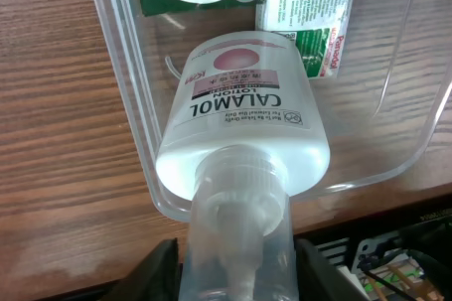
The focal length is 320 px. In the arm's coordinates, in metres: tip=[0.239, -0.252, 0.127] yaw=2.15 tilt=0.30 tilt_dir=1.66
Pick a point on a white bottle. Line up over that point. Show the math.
White bottle: at (243, 155)
Spot straight below the gripper: (181, 75)
Offset right in the picture ≈ 0.008 m
Offset up in the picture ≈ 0.021 m, after correcting for the viewing angle (in raw pixels, the point is below the landing spot)
Picture right, in the arm's axes = (cos(yaw), sin(yaw)) = (cos(2.15), sin(2.15)) = (-0.547, 0.837)
Picture up, in the arm's axes = (-sin(yaw), cos(yaw)) = (-0.837, -0.547)
Move = offset right * picture right + offset up * picture up = 0.008 * (-0.547, 0.837) + 0.021 * (-0.837, -0.547) = (-0.022, -0.005) m
Goal = tip + move = (0.239, -0.252) + (-0.022, -0.005) = (0.217, -0.257) m
Distance to move = sqrt((-0.022)^2 + (-0.005)^2) = 0.023 m
Already lined up (within 0.02 m)? 0.023 >= 0.02, so no
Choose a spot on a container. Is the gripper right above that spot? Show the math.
Container: at (422, 0)
Spot straight below the gripper: (181, 75)
Offset right in the picture ≈ 0.168 m
Offset up in the picture ≈ 0.039 m
Picture right, in the arm's axes = (cos(yaw), sin(yaw)) = (cos(2.15), sin(2.15)) = (-0.547, 0.837)
Picture up, in the arm's axes = (-sin(yaw), cos(yaw)) = (-0.837, -0.547)
Move = offset right * picture right + offset up * picture up = 0.168 * (-0.547, 0.837) + 0.039 * (-0.837, -0.547) = (-0.125, 0.119) m
Goal = tip + move = (0.239, -0.252) + (-0.125, 0.119) = (0.114, -0.133) m
Distance to move = sqrt((-0.125)^2 + 0.119^2) = 0.173 m
Lined up (within 0.02 m)? 0.173 >= 0.02, so no
